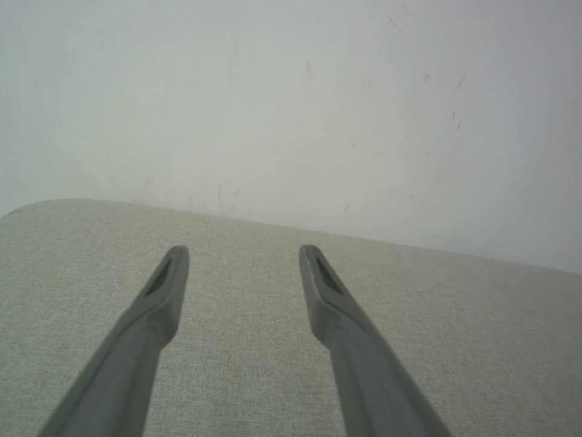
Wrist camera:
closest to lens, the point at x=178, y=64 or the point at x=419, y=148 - the point at x=178, y=64
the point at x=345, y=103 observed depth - 53.6 centimeters
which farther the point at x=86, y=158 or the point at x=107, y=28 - the point at x=86, y=158
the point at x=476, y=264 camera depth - 50.6 centimeters
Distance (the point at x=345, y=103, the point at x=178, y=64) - 29.1 centimeters
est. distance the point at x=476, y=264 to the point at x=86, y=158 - 69.8 centimeters
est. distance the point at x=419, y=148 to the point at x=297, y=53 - 29.0 centimeters
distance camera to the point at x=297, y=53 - 48.7 centimeters
